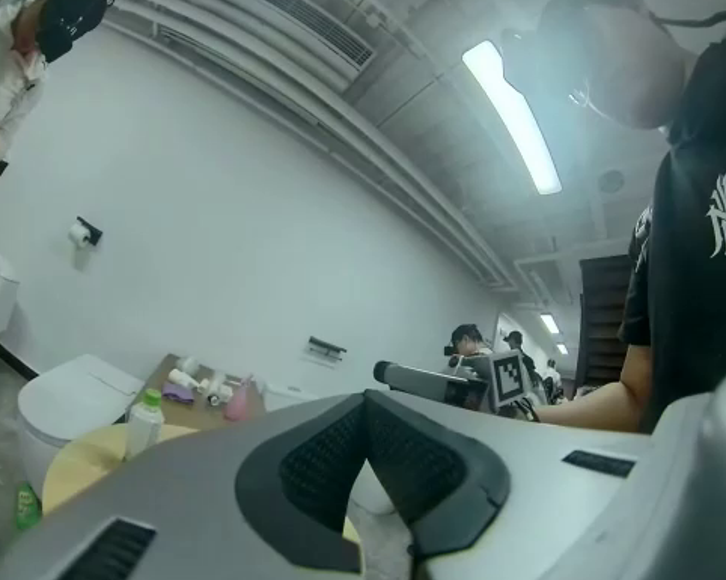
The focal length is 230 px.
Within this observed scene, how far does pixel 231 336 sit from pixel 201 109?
5.145ft

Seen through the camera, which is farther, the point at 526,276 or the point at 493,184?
the point at 526,276

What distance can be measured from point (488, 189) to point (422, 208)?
68.6cm

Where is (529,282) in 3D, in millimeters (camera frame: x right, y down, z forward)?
(2234, -80, 2657)

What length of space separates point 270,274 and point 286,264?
13.6cm

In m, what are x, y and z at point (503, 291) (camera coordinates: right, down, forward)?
(2.106, 0.040, 3.091)

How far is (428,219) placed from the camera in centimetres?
224.6

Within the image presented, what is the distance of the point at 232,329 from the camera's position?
1318 millimetres

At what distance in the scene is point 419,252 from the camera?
7.469 feet

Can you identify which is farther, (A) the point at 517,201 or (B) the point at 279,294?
(A) the point at 517,201

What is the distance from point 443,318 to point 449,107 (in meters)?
2.075

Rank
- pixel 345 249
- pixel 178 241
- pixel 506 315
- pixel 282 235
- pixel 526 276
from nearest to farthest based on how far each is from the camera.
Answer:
pixel 178 241, pixel 282 235, pixel 345 249, pixel 526 276, pixel 506 315

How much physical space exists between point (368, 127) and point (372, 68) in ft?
1.554

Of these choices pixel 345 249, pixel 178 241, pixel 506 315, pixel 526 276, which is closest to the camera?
pixel 178 241

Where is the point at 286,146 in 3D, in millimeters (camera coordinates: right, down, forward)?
(-573, -1065, 1475)

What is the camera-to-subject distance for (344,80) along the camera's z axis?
3.823ft

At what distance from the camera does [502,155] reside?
154.5 centimetres

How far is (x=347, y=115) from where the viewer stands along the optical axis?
4.269 ft

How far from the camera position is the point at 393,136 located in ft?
5.648

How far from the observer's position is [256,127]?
4.389ft

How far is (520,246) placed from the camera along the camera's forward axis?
2.473m

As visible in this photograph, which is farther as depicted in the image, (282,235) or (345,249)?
(345,249)

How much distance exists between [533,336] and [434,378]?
4620mm
